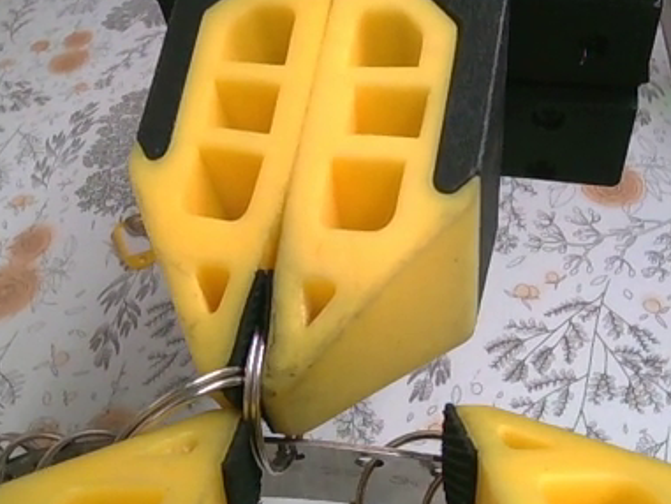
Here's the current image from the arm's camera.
[request] Of the spot at pixel (78, 413) and the spot at pixel (284, 94), which sits deeper in the scene?
(A) the spot at pixel (284, 94)
(B) the spot at pixel (78, 413)
[reply] (B)
[request] How far apart, point to point, are the spot at pixel (337, 265) and the spot at pixel (582, 210)?
(A) 0.79 m
(B) 0.38 m
(C) 1.65 m
[reply] (B)
[request] Check whether the distance from the camera to the spot at pixel (582, 210) exceeds 0.6 m.
(A) Yes
(B) No
[reply] (B)
[request] Along the viewing direction, how far away is the spot at pixel (650, 293)?
(A) 0.71 m
(B) 0.38 m
(C) 1.30 m
(D) 0.21 m
[reply] (B)
[request] Next, the distance between the spot at pixel (465, 175) and the spot at pixel (284, 94).
(A) 0.13 m
(B) 0.08 m
(C) 0.05 m
(D) 0.03 m
[reply] (D)
